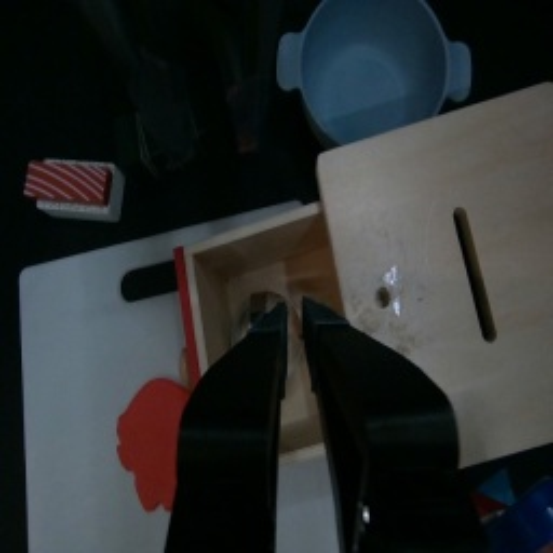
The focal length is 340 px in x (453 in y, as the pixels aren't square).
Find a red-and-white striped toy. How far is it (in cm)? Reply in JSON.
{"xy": [76, 189], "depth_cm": 29.3}
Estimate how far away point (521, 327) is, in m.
0.182
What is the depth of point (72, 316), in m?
0.305
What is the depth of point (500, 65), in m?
0.312
